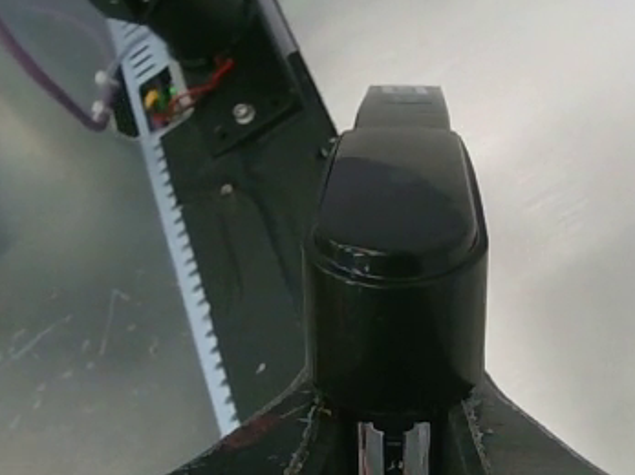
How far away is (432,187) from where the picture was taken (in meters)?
0.109

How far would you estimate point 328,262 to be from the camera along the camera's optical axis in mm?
98

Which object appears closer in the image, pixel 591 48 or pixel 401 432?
pixel 401 432

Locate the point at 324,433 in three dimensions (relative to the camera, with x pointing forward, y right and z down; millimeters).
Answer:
(94, 1, 26)

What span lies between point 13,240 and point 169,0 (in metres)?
0.217

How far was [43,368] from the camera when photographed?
1.600 ft

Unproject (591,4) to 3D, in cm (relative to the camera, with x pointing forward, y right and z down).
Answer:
(39.3, 15.6, -13.3)

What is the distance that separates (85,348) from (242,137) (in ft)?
0.547

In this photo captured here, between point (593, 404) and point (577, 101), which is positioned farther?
point (577, 101)

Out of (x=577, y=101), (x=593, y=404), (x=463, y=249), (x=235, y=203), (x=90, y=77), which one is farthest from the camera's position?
(x=90, y=77)

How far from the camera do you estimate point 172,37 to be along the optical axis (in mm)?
487

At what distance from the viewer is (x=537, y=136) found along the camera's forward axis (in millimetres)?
380

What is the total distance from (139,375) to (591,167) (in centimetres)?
28.9

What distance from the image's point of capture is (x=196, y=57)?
505mm

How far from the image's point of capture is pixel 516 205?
37.0 centimetres

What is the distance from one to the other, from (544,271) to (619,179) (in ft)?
0.198

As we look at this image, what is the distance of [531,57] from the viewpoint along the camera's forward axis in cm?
39.9

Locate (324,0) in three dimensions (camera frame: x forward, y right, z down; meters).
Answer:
(0.496, 0.006, -0.162)

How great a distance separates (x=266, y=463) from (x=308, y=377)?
31 mm

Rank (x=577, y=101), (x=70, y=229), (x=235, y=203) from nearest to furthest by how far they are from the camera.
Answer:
(x=577, y=101) < (x=235, y=203) < (x=70, y=229)

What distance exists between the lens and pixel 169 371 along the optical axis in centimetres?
43.7

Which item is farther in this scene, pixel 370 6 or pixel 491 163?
pixel 370 6
